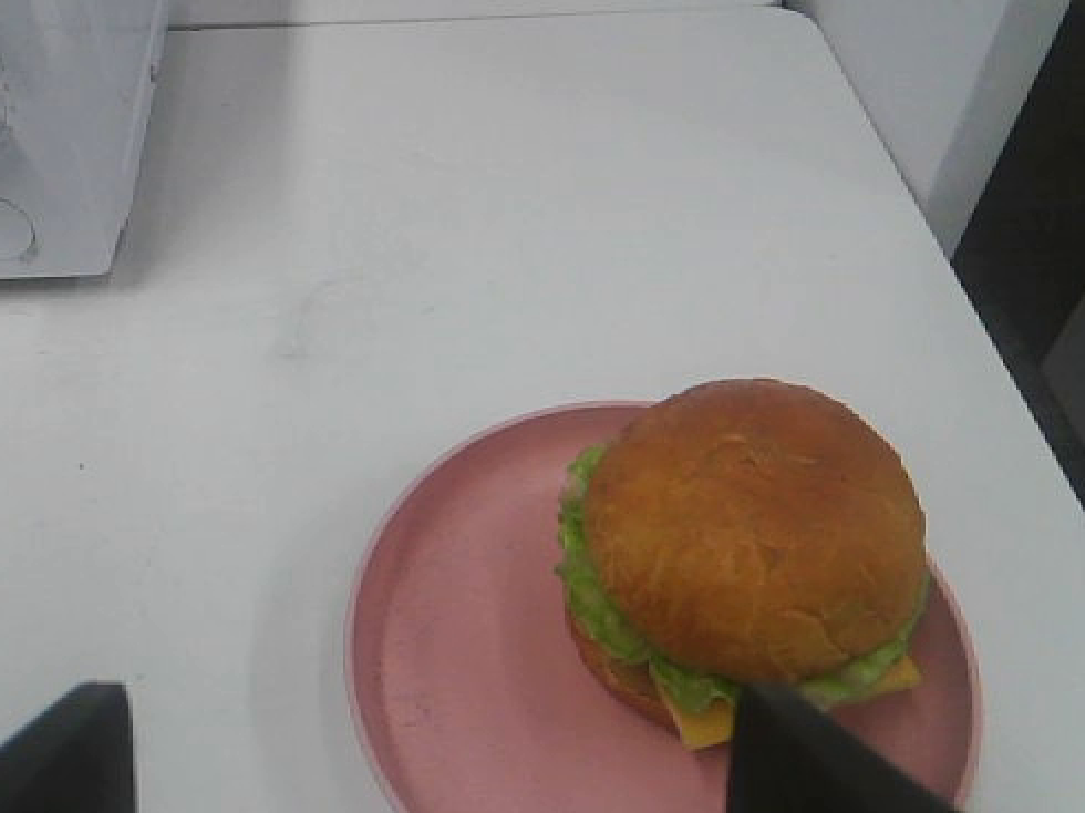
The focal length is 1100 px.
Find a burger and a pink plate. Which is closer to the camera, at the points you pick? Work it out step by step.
Burger: at (747, 530), depth: about 30.4 cm
Pink plate: at (457, 714), depth: about 37.6 cm
Comparison: 30.4 < 37.6
Closer to the camera: burger
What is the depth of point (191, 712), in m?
0.386
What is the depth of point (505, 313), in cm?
51.2
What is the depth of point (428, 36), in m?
0.668
